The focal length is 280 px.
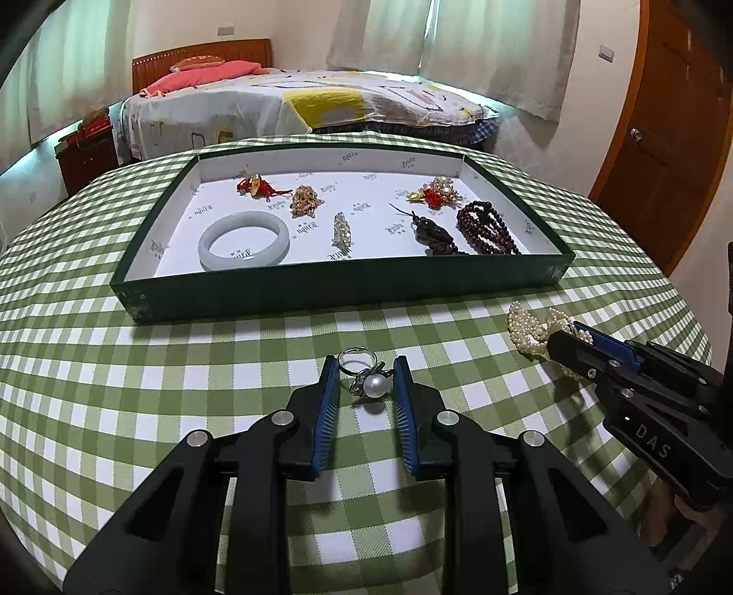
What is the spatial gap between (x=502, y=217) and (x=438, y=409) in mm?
252

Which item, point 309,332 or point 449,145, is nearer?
point 309,332

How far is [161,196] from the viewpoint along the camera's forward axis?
0.576ft

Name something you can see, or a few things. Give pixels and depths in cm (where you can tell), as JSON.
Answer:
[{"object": "dark green tray", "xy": [339, 286], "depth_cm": 15.1}, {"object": "white pearl", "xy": [372, 386], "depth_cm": 11.7}, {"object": "dark carved pendant", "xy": [431, 236], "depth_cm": 21.4}, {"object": "pale jade bangle", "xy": [244, 240]}]

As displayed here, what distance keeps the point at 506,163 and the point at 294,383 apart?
652mm

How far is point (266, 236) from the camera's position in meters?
0.203

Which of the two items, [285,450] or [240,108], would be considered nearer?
[285,450]

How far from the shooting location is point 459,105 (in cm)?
106.6

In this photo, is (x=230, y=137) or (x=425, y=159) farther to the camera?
(x=230, y=137)

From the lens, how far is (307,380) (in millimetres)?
131

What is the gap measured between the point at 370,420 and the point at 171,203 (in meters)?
0.229

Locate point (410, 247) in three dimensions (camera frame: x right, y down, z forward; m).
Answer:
(0.033, -0.037, 0.213)

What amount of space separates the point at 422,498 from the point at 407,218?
0.707ft

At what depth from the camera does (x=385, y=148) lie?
29.7 centimetres

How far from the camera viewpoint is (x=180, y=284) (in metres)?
0.122

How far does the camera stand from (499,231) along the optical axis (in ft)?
0.792

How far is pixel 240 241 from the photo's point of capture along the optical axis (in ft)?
0.644

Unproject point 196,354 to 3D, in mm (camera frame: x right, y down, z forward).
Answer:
(-92, 32, 130)
